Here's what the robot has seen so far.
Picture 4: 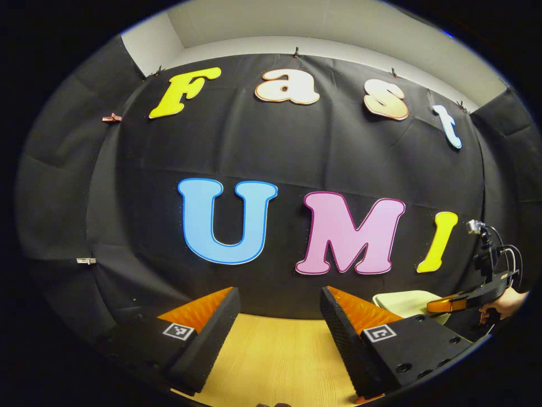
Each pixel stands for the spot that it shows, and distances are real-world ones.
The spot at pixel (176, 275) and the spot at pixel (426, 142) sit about 1.122 metres from each other.
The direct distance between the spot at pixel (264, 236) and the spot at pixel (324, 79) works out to 0.704 metres.
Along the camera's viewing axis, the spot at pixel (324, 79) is 0.525 metres out.
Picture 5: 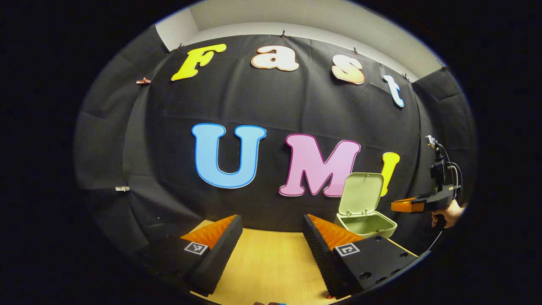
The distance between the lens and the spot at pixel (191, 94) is 0.517 metres.
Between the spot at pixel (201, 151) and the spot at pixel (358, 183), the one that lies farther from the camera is the spot at pixel (201, 151).
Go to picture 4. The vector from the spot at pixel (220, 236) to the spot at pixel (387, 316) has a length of 0.533 metres.
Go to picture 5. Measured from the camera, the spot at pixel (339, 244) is 0.069 metres away.
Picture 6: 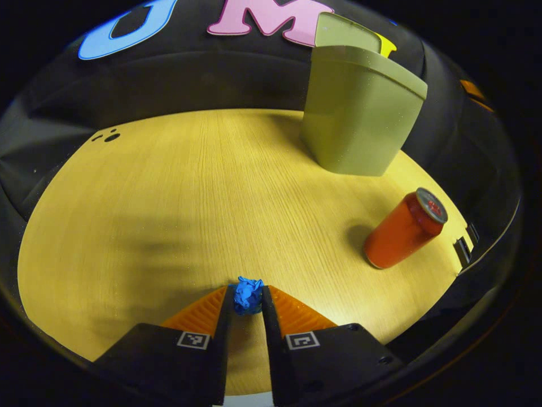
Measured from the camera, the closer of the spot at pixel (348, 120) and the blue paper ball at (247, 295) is the blue paper ball at (247, 295).
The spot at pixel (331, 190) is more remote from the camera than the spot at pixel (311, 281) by 0.105 metres.
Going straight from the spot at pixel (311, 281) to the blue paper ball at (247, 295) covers 0.076 metres.
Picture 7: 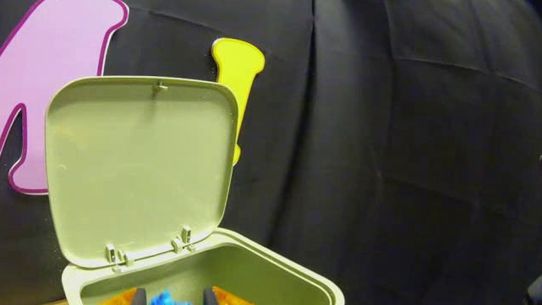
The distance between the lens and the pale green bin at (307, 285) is 0.238 metres.
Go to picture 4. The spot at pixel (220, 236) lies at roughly 0.548 metres from the camera.
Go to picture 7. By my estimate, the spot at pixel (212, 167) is 0.277 metres from the camera.
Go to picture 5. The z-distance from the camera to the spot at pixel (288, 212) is 0.581 metres.
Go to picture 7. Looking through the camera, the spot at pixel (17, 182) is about 0.200 metres away.
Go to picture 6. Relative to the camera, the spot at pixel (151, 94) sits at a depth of 0.335 metres.
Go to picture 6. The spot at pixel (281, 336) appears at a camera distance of 0.064 metres.
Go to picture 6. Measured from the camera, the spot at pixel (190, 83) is 0.352 metres away.
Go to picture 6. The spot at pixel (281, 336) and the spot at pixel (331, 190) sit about 0.245 metres from each other.
